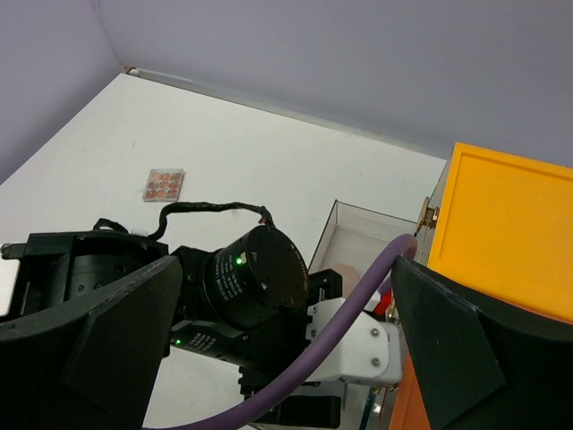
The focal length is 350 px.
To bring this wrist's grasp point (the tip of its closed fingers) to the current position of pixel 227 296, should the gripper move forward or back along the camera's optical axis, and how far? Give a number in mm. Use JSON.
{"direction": "forward", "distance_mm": 47}

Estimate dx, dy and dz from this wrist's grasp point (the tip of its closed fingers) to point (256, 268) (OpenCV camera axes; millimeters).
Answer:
(-14, 9, 41)

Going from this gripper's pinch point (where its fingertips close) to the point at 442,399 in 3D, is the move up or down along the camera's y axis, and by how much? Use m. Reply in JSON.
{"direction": "down", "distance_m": 0.032}

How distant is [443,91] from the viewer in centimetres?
59.0

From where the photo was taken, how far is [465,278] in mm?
293

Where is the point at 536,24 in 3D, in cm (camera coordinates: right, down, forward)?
(33.1, -24.6, 45.5)

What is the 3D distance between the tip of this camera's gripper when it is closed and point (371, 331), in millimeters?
116

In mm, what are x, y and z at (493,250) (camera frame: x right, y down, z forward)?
(184, 32, 305)

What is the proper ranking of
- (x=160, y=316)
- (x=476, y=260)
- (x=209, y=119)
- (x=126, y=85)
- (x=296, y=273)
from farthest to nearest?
(x=126, y=85) → (x=209, y=119) → (x=476, y=260) → (x=296, y=273) → (x=160, y=316)

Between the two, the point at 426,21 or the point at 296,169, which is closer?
the point at 426,21

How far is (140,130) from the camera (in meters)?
0.759

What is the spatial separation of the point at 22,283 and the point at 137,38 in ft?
2.589

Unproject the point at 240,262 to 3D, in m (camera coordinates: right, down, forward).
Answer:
(-0.023, 0.026, 0.192)

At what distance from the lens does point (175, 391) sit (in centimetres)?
47.2

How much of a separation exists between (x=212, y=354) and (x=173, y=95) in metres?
0.714

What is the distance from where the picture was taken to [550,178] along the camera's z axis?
0.340 meters

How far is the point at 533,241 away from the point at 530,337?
0.982ft

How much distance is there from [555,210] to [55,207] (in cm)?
75.9

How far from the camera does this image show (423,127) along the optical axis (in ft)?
2.190

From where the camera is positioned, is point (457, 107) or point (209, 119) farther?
point (209, 119)

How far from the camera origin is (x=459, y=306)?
0.292 ft

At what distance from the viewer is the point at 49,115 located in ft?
2.560

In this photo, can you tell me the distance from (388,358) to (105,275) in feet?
0.588

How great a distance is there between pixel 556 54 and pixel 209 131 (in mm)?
594

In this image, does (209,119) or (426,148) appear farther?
(209,119)

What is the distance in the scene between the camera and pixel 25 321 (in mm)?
78

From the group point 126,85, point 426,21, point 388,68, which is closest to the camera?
point 426,21
